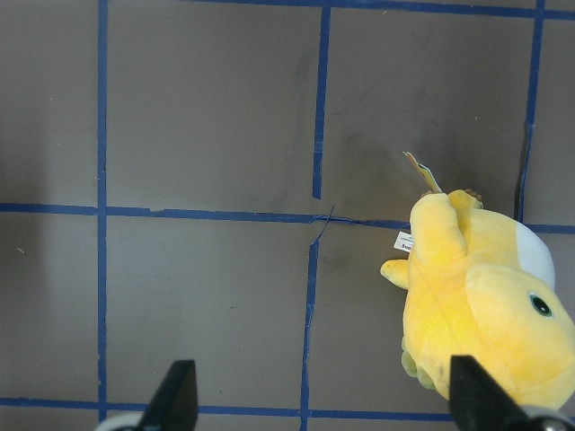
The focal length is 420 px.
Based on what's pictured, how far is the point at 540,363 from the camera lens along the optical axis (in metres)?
0.272

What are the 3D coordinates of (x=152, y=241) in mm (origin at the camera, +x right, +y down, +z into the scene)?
(-155, 28, 475)

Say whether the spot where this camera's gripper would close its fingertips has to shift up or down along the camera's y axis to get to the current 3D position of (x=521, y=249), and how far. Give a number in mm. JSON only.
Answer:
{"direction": "up", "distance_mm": 32}

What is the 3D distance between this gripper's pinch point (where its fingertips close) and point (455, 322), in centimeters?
17.9

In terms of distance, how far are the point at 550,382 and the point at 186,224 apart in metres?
0.364

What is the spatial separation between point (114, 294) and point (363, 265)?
0.288 m

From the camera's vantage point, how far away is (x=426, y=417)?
496 millimetres

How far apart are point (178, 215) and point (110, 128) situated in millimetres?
120

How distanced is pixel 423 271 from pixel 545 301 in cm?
8.8

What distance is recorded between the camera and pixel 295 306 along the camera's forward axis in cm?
48.2

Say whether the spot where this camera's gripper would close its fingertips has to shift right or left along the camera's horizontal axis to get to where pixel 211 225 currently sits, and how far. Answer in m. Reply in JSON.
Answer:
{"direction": "left", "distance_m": 0.100}

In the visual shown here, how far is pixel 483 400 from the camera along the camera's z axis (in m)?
0.119

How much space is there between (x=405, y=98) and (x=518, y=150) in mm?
141

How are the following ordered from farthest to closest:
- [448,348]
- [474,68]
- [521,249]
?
[474,68], [521,249], [448,348]

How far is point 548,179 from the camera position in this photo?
0.469 metres

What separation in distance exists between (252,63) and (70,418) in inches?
18.35

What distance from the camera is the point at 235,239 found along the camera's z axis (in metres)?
0.474

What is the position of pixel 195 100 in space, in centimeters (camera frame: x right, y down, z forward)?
(-10.3, -12.9, 46.0)

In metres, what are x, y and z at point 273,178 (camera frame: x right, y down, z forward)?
(-0.017, -0.043, 0.468)

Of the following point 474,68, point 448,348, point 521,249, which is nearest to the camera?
point 448,348

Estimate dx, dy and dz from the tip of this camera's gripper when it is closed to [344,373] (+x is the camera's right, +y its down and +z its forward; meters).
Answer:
(0.053, 0.126, 0.330)

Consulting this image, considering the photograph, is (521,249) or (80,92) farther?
(80,92)

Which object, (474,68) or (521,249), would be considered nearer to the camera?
(521,249)

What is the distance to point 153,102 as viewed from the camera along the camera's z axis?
460 mm

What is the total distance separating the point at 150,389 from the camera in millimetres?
492

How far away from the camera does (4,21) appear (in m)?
0.450

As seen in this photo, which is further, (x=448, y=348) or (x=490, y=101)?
(x=490, y=101)
